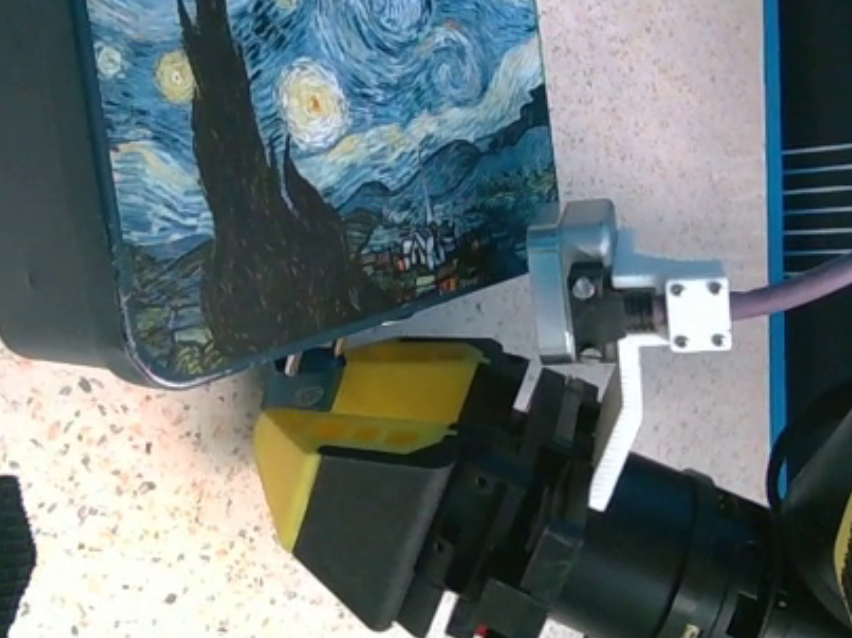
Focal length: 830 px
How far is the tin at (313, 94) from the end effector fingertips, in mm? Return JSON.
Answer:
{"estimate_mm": 140}
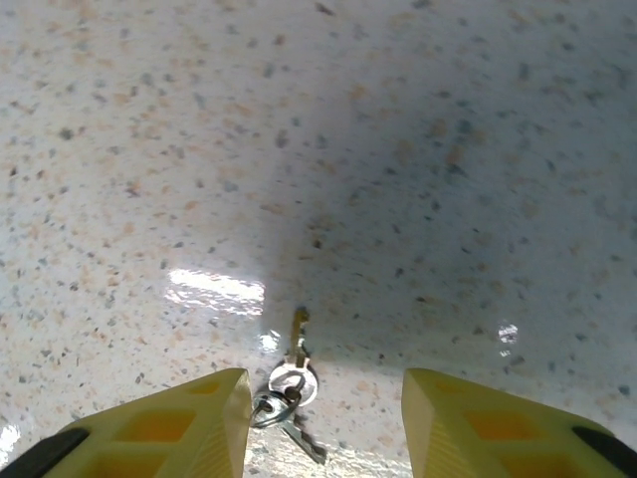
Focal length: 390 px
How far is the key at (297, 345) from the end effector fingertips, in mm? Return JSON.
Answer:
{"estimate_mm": 19}
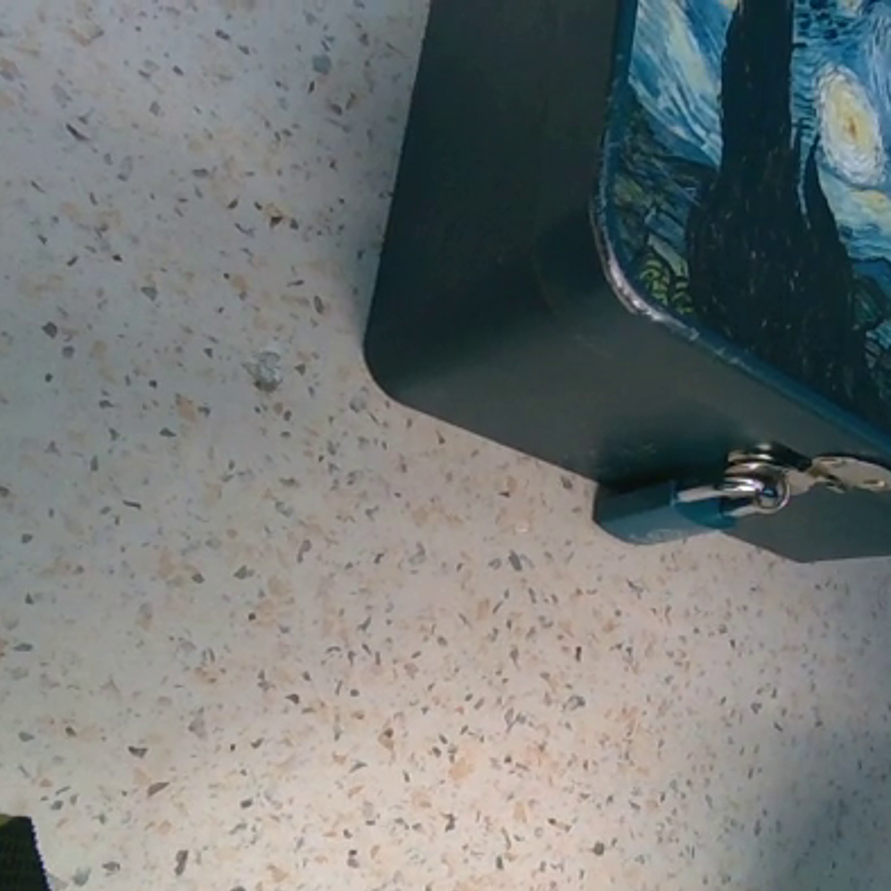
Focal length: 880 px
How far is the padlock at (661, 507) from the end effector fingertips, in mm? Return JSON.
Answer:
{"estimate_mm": 130}
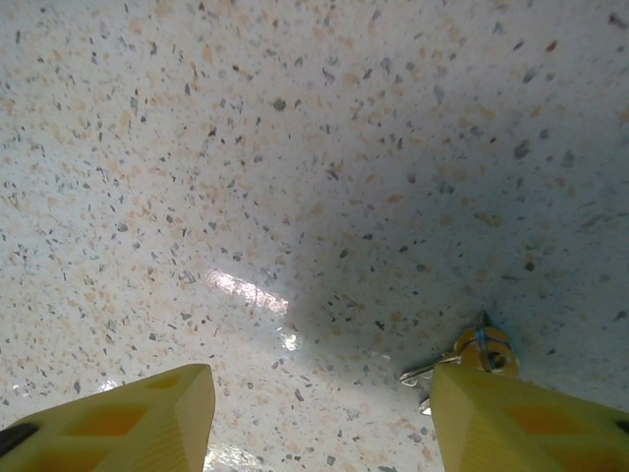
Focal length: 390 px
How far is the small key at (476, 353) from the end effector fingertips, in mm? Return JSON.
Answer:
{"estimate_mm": 40}
